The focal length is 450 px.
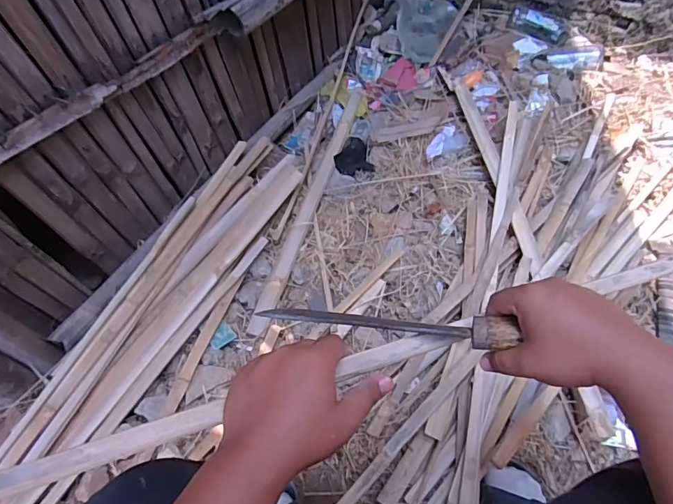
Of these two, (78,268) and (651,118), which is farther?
(651,118)

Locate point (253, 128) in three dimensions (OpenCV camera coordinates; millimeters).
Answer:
(-207, -310, 1150)

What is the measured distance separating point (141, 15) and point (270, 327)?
60.1 centimetres

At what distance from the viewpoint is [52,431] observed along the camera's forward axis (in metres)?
0.728

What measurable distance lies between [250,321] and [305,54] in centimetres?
78.6

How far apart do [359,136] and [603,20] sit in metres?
0.836

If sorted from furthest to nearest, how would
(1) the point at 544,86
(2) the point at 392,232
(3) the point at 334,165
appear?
(1) the point at 544,86 > (3) the point at 334,165 > (2) the point at 392,232

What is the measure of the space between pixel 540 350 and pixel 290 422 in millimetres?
203

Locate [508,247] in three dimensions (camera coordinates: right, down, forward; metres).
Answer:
(0.345, -0.009, 0.881)

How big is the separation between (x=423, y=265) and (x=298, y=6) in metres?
0.756

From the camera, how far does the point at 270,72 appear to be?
1157 mm

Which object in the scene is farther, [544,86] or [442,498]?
[544,86]

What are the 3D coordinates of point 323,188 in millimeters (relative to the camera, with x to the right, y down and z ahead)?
(-28, -149, 1067)

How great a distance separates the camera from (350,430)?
34.8 cm

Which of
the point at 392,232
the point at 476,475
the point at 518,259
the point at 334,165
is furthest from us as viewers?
the point at 334,165

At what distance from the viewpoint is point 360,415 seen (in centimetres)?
35.9

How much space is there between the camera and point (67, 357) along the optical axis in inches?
31.16

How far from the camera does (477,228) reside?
36.43 inches

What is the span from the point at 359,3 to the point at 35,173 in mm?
1050

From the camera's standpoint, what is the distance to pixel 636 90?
1.180 meters

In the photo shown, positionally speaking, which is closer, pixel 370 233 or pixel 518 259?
pixel 518 259

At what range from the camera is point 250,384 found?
348 millimetres

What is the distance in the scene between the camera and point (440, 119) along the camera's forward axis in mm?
1159
